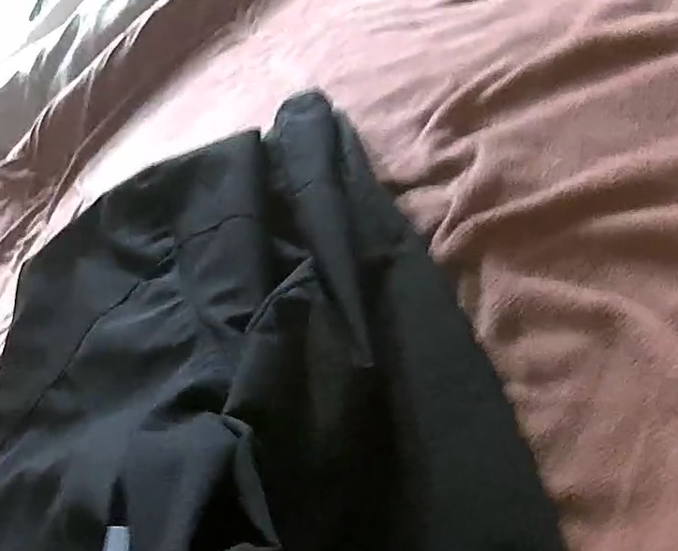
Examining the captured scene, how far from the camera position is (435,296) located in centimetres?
22.9

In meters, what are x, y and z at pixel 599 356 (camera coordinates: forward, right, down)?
(0.180, 0.087, 0.022)

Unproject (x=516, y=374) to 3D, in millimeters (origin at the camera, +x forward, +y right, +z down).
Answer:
(198, 63, 31)

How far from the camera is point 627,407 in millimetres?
163

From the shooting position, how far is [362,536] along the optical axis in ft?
0.553

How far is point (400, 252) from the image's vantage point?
0.251 m

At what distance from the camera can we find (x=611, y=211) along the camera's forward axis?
0.206 m

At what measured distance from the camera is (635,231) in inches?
7.67

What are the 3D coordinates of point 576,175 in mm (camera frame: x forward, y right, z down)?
(224, 98, -43)

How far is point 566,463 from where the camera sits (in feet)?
0.546

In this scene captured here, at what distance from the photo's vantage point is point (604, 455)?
0.159m

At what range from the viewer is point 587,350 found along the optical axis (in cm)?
18.4

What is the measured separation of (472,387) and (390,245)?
7.9 cm
